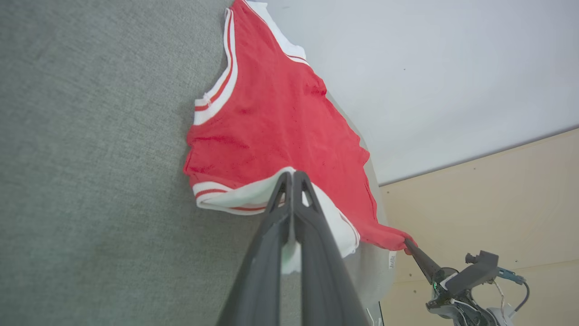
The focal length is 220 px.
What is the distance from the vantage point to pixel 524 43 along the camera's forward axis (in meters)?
0.656

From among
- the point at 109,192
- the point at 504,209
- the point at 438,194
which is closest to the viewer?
the point at 109,192

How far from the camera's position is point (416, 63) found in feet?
2.314

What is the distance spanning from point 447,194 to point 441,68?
0.796 metres

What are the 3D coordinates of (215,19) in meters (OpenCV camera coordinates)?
(-0.088, -0.180, 0.250)

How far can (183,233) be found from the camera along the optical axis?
160mm

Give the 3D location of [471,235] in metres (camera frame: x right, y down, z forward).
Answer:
(0.939, 0.323, 1.114)

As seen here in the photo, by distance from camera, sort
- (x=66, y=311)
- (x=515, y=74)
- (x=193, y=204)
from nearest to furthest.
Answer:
(x=66, y=311), (x=193, y=204), (x=515, y=74)

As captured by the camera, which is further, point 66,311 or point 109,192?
point 109,192

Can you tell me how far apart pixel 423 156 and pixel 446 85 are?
48.9 cm

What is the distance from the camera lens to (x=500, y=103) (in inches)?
35.02

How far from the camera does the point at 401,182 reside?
4.630 feet

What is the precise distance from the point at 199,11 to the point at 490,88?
3.476ft

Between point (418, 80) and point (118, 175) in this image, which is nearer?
point (118, 175)

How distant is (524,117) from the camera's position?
0.984 meters

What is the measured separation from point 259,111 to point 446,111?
980 millimetres

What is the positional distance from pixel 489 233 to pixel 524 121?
57.5 cm

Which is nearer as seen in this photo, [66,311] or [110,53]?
[66,311]

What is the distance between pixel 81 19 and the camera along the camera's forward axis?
5.27 inches

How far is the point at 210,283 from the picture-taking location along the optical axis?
0.169m

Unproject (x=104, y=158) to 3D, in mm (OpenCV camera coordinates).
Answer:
(-113, -9, 130)

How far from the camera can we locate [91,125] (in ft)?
0.419

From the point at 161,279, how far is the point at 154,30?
19.5cm
